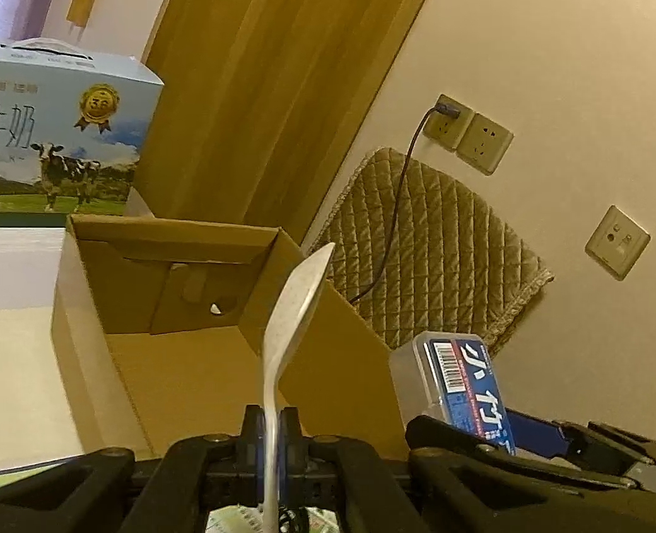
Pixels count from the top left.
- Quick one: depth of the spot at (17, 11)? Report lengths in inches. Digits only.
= 37.7
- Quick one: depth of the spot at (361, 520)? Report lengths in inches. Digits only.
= 2.6
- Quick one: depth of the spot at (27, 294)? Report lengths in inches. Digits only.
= 15.7
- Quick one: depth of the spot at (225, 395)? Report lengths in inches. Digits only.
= 16.7
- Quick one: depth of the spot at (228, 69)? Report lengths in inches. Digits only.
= 27.2
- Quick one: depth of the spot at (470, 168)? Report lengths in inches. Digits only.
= 32.6
